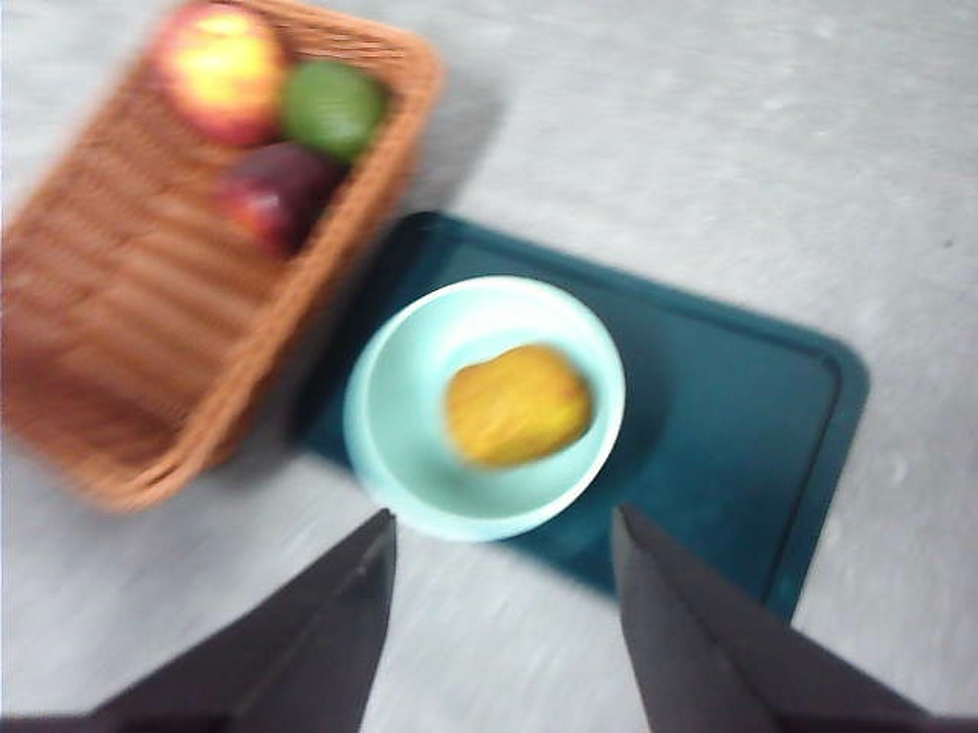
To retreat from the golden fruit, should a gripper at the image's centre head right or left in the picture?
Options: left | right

right

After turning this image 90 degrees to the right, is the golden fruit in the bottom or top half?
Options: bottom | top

top

